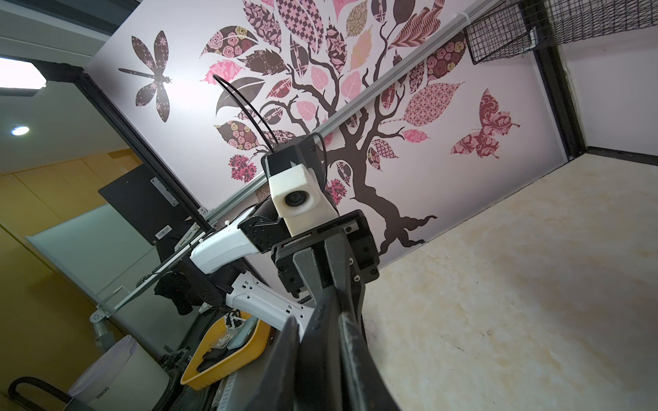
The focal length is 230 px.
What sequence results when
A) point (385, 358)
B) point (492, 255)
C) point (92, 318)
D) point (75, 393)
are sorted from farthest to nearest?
1. point (92, 318)
2. point (75, 393)
3. point (492, 255)
4. point (385, 358)

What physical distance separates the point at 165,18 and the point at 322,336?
2.623 ft

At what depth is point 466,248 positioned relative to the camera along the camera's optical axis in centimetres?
59.3

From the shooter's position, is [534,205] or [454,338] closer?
[454,338]

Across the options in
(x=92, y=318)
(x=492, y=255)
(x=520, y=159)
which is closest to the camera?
(x=492, y=255)

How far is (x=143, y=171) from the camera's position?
2.598ft

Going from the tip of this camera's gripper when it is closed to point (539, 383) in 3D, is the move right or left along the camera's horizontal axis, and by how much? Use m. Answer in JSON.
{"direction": "right", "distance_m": 0.322}

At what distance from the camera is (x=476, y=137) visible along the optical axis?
0.667 metres

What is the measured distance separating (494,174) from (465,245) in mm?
254

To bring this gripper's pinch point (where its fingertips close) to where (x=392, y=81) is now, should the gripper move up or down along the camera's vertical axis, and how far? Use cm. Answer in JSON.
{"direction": "up", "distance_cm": 33.1}

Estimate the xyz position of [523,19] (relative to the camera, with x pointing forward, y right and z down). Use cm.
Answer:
(55.0, 49.0, -39.4)

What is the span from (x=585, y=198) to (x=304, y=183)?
0.694 meters

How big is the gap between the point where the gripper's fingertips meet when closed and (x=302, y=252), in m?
0.116

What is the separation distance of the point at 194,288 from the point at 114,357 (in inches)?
43.23

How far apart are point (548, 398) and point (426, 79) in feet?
2.084

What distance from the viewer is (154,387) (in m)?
1.124

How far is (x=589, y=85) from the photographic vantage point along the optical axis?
55.3 cm

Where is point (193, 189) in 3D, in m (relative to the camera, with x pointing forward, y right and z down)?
(0.734, -0.400, -0.016)

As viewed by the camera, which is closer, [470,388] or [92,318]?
[470,388]

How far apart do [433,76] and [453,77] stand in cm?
5.6

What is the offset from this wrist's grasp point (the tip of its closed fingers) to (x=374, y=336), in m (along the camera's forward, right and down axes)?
(0.465, 0.134, 0.271)

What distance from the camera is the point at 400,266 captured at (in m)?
0.686

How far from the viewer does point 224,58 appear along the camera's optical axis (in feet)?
2.027

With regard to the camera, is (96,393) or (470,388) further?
(96,393)

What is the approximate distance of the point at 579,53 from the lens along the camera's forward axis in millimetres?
538

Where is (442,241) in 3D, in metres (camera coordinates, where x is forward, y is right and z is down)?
(0.660, 0.355, 0.124)

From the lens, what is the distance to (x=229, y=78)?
633mm
